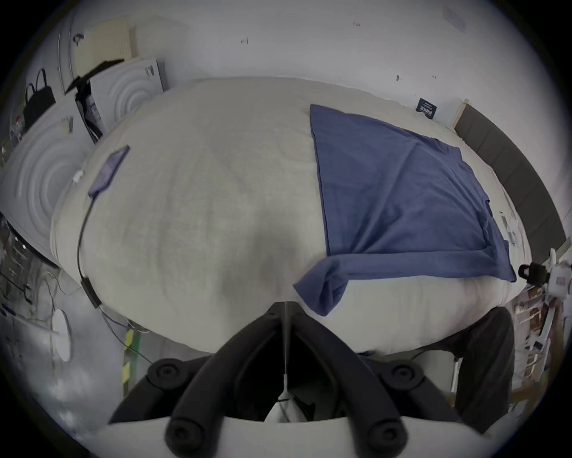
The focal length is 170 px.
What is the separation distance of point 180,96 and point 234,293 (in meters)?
0.780

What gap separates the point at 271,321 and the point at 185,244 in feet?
0.511

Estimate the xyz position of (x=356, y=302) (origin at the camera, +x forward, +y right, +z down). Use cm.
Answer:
(17.6, 8.2, 8.5)

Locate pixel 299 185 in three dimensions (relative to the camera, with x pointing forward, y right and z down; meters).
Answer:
(0.228, 0.019, -0.061)

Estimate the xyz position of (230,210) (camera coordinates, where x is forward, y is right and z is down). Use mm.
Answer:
(203, -70, -24)

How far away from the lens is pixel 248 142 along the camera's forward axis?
10.79 inches

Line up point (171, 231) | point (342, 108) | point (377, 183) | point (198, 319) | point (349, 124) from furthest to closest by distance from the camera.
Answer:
point (342, 108) → point (349, 124) → point (377, 183) → point (171, 231) → point (198, 319)

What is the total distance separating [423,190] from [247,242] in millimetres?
328

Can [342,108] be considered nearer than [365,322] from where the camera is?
No

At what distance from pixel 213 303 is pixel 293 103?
49.9 cm

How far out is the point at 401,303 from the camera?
176mm

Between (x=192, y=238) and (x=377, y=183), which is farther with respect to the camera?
(x=377, y=183)

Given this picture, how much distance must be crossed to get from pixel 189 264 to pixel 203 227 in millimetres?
47

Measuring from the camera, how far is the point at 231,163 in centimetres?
24.5

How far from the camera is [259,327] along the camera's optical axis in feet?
0.250

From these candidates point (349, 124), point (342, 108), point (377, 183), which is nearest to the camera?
point (377, 183)

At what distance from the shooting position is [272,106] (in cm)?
37.2

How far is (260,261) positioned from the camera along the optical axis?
0.178m

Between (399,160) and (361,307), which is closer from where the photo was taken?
(361,307)

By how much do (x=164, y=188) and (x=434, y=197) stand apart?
486 mm

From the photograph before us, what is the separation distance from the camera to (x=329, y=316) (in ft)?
0.550

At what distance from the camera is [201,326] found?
14.9cm

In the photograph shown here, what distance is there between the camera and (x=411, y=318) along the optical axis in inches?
6.62
